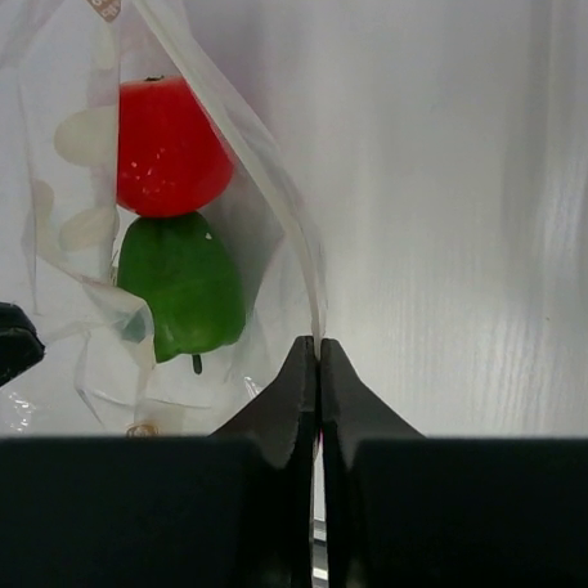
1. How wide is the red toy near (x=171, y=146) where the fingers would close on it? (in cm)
5 cm
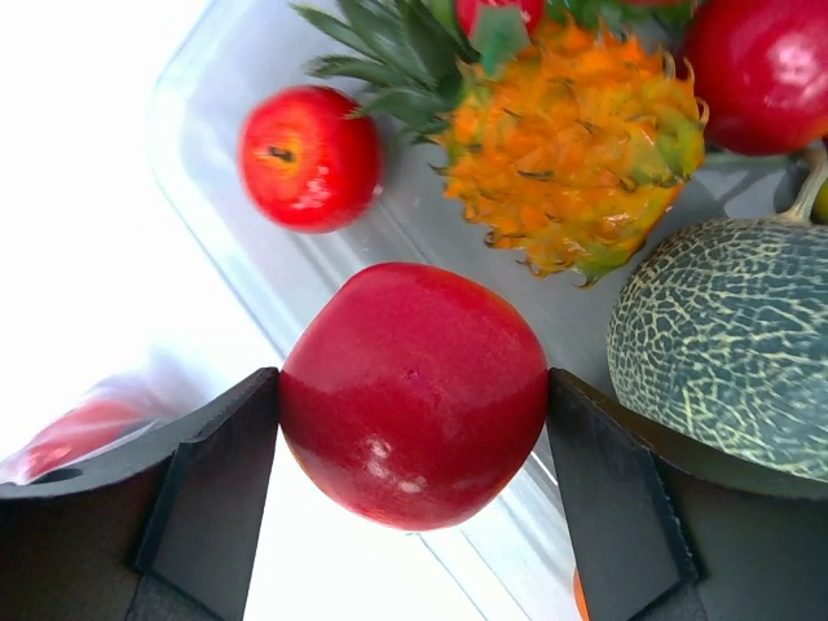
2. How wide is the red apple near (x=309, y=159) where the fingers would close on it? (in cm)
8 cm
